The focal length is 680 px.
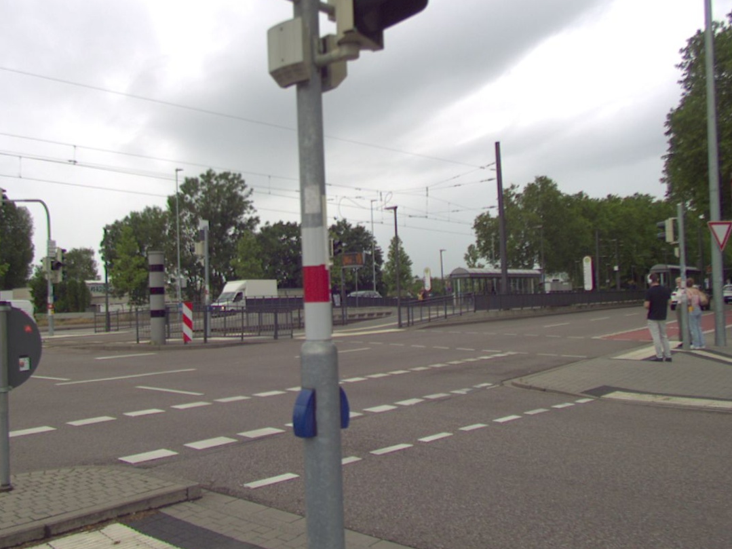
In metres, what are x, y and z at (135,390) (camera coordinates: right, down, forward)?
(-3.68, 1.80, 10.49)

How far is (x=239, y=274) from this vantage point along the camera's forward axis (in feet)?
211

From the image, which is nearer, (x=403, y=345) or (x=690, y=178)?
(x=403, y=345)

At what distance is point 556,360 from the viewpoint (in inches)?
598

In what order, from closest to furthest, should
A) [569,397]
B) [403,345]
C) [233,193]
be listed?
1. [569,397]
2. [403,345]
3. [233,193]

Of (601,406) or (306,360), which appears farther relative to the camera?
(306,360)

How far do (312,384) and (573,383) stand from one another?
4.15m

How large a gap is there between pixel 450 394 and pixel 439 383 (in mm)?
1251

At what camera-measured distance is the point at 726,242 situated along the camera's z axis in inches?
721

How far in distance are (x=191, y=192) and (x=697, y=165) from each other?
51207mm

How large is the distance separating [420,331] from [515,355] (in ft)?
32.4

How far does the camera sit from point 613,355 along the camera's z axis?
16.6 metres

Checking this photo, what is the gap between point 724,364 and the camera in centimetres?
1499

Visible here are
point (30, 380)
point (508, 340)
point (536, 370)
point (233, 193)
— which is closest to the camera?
point (30, 380)

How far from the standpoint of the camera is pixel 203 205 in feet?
244

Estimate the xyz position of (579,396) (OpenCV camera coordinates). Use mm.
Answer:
(3086, 1729, 10214)

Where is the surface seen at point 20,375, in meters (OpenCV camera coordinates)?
(-6.56, 1.87, 12.27)

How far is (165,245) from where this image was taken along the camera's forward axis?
75798 millimetres

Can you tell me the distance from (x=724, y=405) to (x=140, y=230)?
242ft

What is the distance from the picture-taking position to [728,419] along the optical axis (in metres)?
8.56

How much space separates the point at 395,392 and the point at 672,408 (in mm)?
3720

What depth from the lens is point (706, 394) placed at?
10551mm

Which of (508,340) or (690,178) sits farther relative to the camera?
(690,178)
